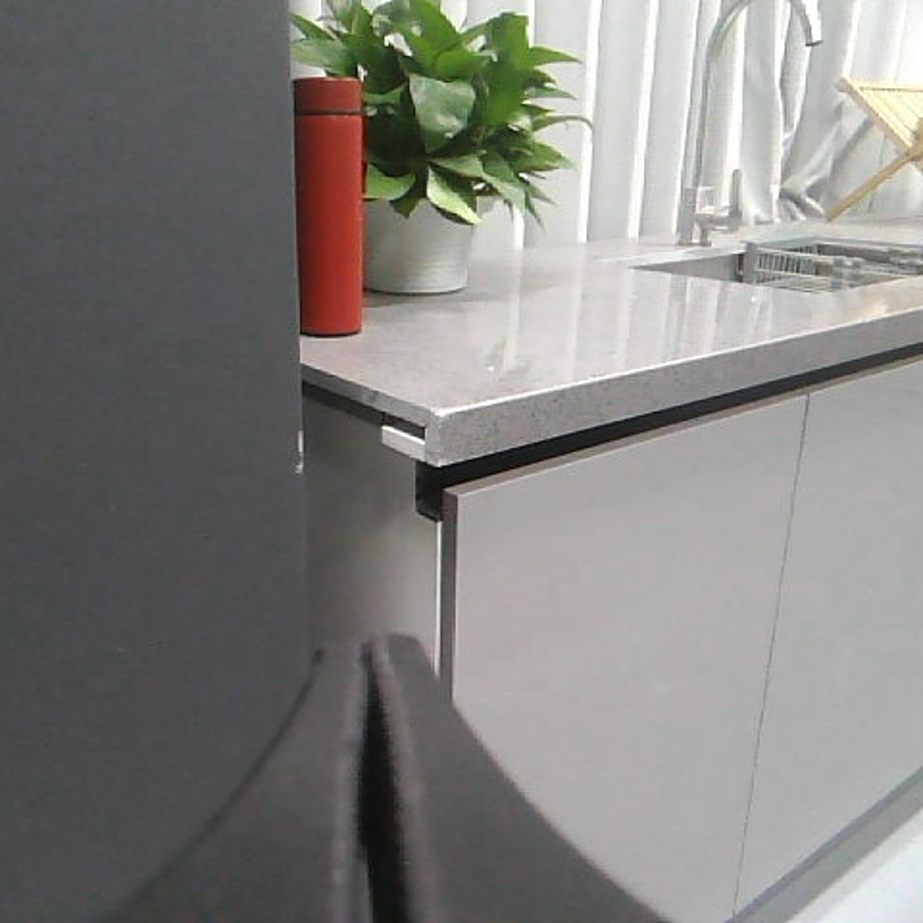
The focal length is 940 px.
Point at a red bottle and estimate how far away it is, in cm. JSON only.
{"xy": [329, 202], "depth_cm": 88.9}
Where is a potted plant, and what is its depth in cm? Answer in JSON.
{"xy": [431, 135], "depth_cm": 102.3}
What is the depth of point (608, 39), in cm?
157.8
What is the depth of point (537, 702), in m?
0.85
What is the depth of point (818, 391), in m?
0.98
